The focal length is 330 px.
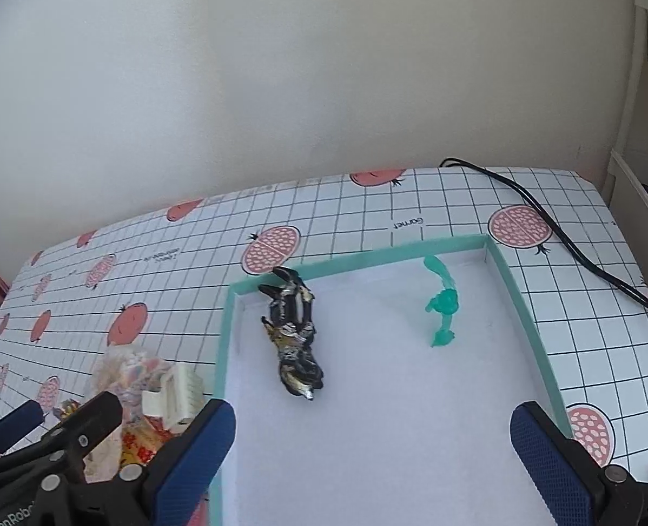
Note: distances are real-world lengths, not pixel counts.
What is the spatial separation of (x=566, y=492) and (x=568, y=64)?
480mm

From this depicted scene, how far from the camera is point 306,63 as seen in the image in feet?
1.269

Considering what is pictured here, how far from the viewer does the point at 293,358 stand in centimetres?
21.8

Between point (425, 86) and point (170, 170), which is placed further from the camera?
point (170, 170)

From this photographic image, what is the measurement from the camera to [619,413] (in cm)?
14.8

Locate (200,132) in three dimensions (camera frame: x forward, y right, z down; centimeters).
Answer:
(48.2, -20.2, -21.3)

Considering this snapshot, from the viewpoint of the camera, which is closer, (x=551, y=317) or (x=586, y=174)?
(x=551, y=317)

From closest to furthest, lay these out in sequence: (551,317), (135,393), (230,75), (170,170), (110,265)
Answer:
(551,317) → (135,393) → (230,75) → (110,265) → (170,170)

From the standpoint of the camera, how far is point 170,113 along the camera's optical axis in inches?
18.13

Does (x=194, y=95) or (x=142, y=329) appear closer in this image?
(x=142, y=329)

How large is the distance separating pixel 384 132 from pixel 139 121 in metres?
0.410

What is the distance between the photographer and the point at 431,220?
325mm

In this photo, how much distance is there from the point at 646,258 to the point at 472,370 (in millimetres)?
311

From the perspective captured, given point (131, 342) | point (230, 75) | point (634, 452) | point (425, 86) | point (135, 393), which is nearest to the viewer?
point (634, 452)

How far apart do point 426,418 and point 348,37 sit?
0.424m

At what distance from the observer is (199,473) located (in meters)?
0.072

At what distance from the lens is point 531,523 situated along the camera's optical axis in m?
0.126

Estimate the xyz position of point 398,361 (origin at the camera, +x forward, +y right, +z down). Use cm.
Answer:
(23.0, 5.4, 7.2)

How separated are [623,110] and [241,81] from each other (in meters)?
0.547

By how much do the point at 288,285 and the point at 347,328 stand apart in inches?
2.33

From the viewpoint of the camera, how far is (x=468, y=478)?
0.527 feet

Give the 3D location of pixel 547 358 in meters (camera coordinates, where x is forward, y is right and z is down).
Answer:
(0.170, 0.141, 0.058)

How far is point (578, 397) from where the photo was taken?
6.70 inches
